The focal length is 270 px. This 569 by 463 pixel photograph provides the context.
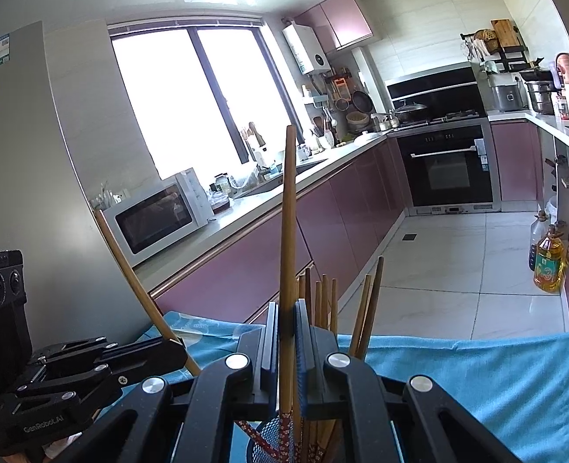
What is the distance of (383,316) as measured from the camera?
1.28 m

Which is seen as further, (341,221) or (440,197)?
(440,197)

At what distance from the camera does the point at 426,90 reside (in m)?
1.83

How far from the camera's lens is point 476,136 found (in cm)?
146.7

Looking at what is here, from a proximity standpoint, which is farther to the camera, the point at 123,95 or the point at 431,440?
the point at 123,95

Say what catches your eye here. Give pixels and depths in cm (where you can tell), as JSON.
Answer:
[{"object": "microwave", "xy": [160, 213], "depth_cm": 90.3}, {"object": "blue flowered cloth", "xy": [501, 379]}]

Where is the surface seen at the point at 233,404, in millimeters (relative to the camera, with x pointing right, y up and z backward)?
(-14, -47, -61)

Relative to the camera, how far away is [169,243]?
3.064 feet

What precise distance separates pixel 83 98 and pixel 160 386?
1.49 meters

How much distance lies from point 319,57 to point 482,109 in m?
1.49

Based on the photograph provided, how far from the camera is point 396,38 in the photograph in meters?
1.81

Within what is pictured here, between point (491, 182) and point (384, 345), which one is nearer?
point (384, 345)

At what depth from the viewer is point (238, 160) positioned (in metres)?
1.76

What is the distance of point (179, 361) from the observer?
11.8 centimetres

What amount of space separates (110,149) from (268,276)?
3.209ft

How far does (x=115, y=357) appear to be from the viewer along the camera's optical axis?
109mm

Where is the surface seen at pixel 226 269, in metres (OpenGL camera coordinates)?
(-0.200, -0.130, -0.899)

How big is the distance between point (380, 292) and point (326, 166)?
778mm
